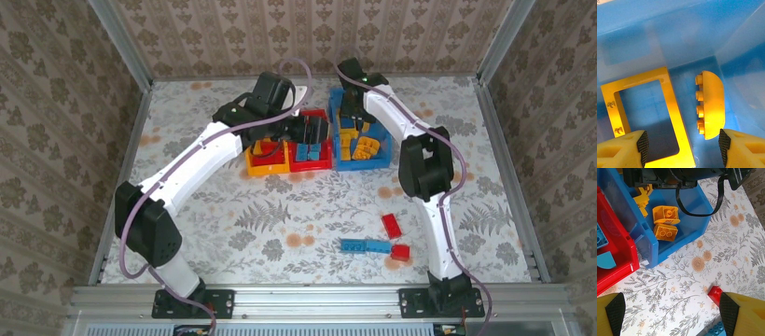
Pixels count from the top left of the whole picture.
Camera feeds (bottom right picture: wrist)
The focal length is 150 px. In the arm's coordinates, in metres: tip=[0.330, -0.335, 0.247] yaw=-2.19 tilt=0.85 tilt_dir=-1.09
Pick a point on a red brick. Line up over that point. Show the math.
Red brick: pixel (714, 293)
Going straight down, the gripper lands at: (618, 292)
Gap right in the picture: about 0.227 m
Gap up in the picture: about -0.008 m
Picture right, in the arm's axes = (cos(yaw), sin(yaw)) = (cos(-2.19), sin(-2.19)) = (-0.580, -0.814)
Picture up, in the arm's axes = (-sin(yaw), cos(yaw)) = (0.814, -0.580)
Move = gap right * picture right + gap up * picture up = 0.227 * (-0.580, -0.814) + (-0.008) * (0.814, -0.580) = (-0.138, -0.180) m
New position = tip + move = (0.330, -0.335) + (-0.138, -0.180) = (0.192, -0.515) m
Length of the move = sqrt((-0.138)^2 + (-0.180)^2) = 0.227 m
Already lined up (within 0.02 m)? 0.227 >= 0.02, so no
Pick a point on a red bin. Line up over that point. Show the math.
Red bin: pixel (619, 254)
Going straight down, the gripper lands at: (618, 292)
Gap right in the picture: about -0.006 m
Gap up in the picture: about 0.073 m
Picture right, in the arm's axes = (cos(yaw), sin(yaw)) = (cos(-2.19), sin(-2.19)) = (-0.580, -0.814)
Picture up, in the arm's axes = (-sin(yaw), cos(yaw)) = (0.814, -0.580)
Move = gap right * picture right + gap up * picture up = -0.006 * (-0.580, -0.814) + 0.073 * (0.814, -0.580) = (0.063, -0.037) m
New position = tip + move = (0.330, -0.335) + (0.063, -0.037) = (0.393, -0.372) m
Length of the move = sqrt(0.063^2 + (-0.037)^2) = 0.073 m
Already lined up (within 0.02 m)? 0.073 >= 0.02, so no
